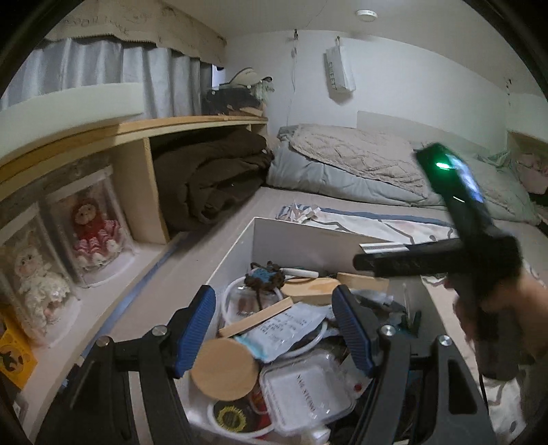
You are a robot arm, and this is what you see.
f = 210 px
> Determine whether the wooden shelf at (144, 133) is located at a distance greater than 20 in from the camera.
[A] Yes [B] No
B
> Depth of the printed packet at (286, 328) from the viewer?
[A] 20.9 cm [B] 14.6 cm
A
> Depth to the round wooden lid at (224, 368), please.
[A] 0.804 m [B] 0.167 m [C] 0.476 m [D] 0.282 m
B
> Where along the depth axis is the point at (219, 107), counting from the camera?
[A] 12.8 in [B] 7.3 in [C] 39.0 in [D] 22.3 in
C
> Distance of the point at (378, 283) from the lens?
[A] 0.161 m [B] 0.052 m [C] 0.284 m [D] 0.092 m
C
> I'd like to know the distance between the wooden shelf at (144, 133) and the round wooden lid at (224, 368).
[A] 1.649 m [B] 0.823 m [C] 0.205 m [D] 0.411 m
D
